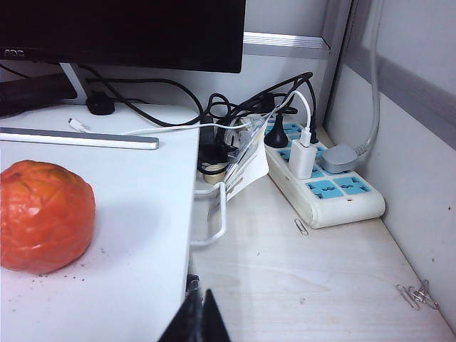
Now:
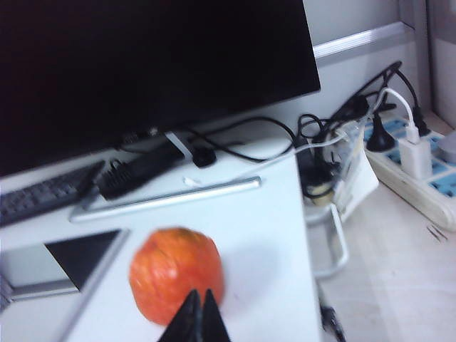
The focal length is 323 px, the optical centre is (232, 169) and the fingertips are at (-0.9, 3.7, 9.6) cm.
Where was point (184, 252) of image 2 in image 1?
[54, 192]
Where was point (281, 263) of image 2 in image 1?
[160, 226]
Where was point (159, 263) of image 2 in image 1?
[19, 197]
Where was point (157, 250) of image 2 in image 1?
[20, 182]
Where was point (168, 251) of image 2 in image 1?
[34, 186]
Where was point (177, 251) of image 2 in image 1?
[46, 188]
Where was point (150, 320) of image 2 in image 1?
out of view
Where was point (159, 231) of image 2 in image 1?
[27, 162]
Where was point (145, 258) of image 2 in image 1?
[2, 187]
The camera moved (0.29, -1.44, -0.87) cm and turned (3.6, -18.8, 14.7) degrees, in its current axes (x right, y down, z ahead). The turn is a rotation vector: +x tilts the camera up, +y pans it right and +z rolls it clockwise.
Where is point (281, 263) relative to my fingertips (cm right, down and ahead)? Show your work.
In image 1: (160, 226)
Lens distortion: small
Corrected for the turn = (160, 226) rotated by (-3.6, 18.8, -14.7) degrees = (285, 249)
Shift in y = 249 - 263 = -14 px
Pixels from centre = 249 - 169 = 80 px
Depth = (focal length * move down - pixels from centre * move ahead) / shift = (323 * (-1.44) - 80 * (-0.87)) / (-14) = (-465.12 - (-69.6)) / (-14) = -395.52 / (-14) = 28.3 cm
Right of the camera = (x - centre x) * depth / focal length = (281 - 232) * 28.3 / 323 = 4.3 cm
Down from the camera = (y - centre y) * depth / focal length = (263 - 169) * 28.3 / 323 = 8.2 cm
Offset = (right, down, depth) - fingertips = (4.3, 8.2, 28.3) - (-0.9, 3.7, 9.6) = (5.2, 4.5, 18.7) cm
Is that point where the fingertips would close? no
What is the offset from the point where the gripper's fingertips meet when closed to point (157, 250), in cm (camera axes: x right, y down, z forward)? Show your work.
In image 1: (20, 182)
Lens distortion: small
Corrected for the turn = (20, 182) rotated by (-3.6, 18.8, -14.7) degrees = (157, 233)
Shift in y = 233 - 250 = -17 px
Pixels from centre = 233 - 169 = 64 px
Depth = (focal length * move down - pixels from centre * move ahead) / shift = (323 * (-1.44) - 64 * (-0.87)) / (-17) = (-465.12 - (-55.68)) / (-17) = -409.44 / (-17) = 24.1 cm
Right of the camera = (x - centre x) * depth / focal length = (157 - 232) * 24.1 / 323 = -5.6 cm
Down from the camera = (y - centre y) * depth / focal length = (250 - 169) * 24.1 / 323 = 6.0 cm
Offset = (right, down, depth) - fingertips = (-5.6, 6.0, 24.1) - (-0.9, 3.7, 9.6) = (-4.7, 2.3, 14.5) cm
Is that point where the fingertips would close? no
